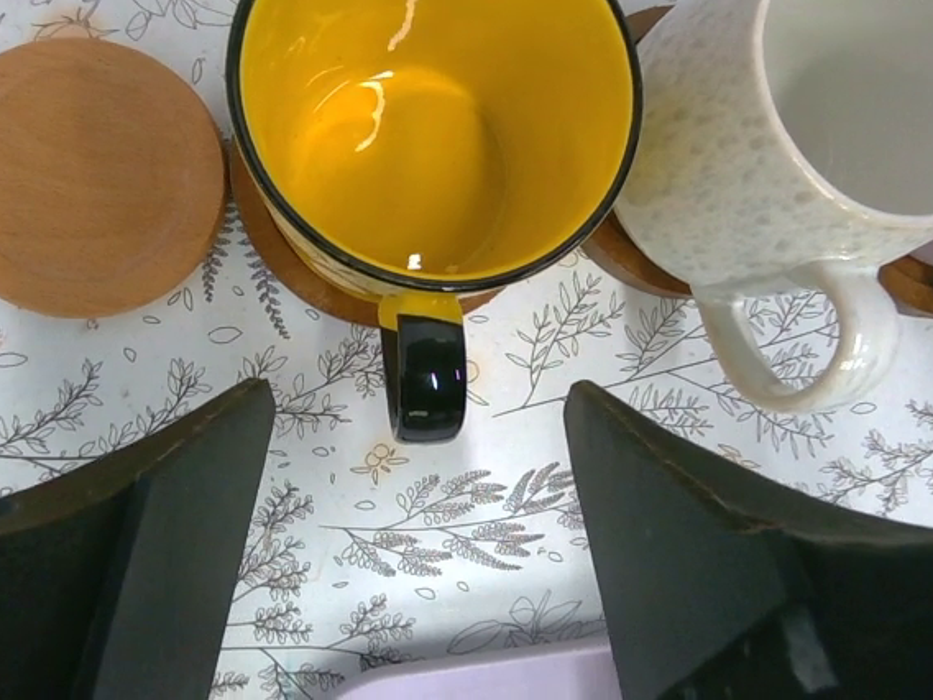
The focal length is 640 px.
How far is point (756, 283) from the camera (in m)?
0.18
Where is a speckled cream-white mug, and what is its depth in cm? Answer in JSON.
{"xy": [795, 165], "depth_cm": 14.3}
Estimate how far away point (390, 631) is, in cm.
21.4
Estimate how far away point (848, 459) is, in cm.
24.9
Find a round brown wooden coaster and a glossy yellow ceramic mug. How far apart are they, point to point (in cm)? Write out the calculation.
Round brown wooden coaster: at (76, 158), depth ≈ 20.0 cm
Glossy yellow ceramic mug: at (434, 76), depth ≈ 20.7 cm
Difference in the image plane ≈ 11.7 cm
Depth difference = 20.7 - 20.0 = 0.7 cm
Total distance = sqrt(difference in the image plane^2 + depth difference^2) = sqrt(11.7^2 + 0.7^2) = 11.7 cm
